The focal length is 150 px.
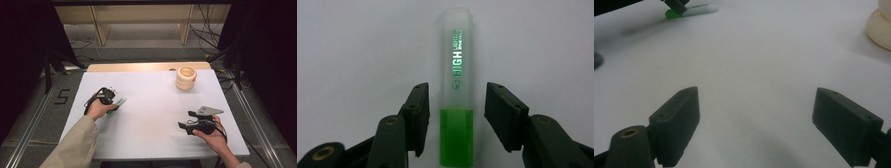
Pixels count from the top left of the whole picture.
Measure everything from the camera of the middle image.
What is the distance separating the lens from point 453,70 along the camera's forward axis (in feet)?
0.382

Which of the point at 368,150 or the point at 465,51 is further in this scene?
the point at 465,51

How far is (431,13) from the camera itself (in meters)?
0.141

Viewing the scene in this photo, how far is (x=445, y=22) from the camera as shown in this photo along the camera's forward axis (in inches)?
4.91

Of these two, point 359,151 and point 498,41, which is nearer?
point 359,151

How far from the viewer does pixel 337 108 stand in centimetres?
13.4

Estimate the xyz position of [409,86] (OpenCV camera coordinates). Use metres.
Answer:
(-0.031, 0.002, 0.132)

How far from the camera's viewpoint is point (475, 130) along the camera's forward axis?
12.1 centimetres

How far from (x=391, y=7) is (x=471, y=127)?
0.433 ft

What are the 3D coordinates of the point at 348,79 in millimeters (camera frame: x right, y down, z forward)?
(-88, -4, 138)

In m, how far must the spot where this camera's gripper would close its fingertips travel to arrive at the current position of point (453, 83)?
0.009

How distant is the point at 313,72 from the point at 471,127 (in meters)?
0.152

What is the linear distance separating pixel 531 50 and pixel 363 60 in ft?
0.487

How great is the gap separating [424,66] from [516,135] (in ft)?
0.294

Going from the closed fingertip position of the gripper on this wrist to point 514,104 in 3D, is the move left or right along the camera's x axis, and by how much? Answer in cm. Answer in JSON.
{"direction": "right", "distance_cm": 2.4}

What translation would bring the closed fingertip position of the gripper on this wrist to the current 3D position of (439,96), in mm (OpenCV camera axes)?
(-15, 3, 14)

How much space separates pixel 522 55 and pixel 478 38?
40 millimetres

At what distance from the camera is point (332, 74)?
14.0cm

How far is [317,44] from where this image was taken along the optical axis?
0.147 m

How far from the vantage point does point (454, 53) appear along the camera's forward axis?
0.118m

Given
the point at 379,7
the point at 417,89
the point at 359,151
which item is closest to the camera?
the point at 359,151

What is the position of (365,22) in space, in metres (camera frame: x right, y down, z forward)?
(-0.078, -0.060, 0.146)

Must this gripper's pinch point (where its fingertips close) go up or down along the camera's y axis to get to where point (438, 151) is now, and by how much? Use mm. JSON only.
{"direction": "down", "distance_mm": 46}

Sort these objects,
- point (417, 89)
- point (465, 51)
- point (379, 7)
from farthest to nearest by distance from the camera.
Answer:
1. point (379, 7)
2. point (465, 51)
3. point (417, 89)

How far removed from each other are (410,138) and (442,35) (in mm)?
95

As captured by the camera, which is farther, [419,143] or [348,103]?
[348,103]

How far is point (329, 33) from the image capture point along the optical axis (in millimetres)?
147
